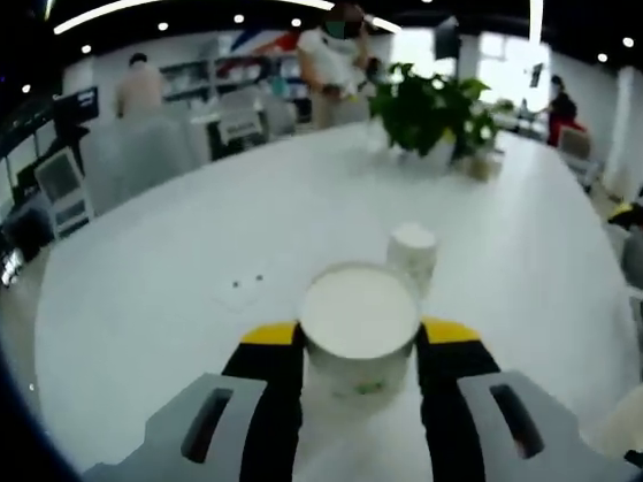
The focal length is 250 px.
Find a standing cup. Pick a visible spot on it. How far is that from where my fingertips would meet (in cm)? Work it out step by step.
Where the fingertips would meet: at (347, 311), depth ≈ 12.4 cm
Standing cup: at (412, 253), depth ≈ 24.8 cm
Forward = object depth - fingertip depth = 24.8 - 12.4 = 12.4 cm
Right of the fingertips ≈ 6.5 cm
Down from the fingertips ≈ -1.3 cm
Distance = √(forward² + right² + down²) = √(12.4² + 6.5² + (-1.3)²) = 14.1 cm
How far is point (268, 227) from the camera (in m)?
0.417
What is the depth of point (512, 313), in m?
0.250
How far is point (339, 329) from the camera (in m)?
0.093
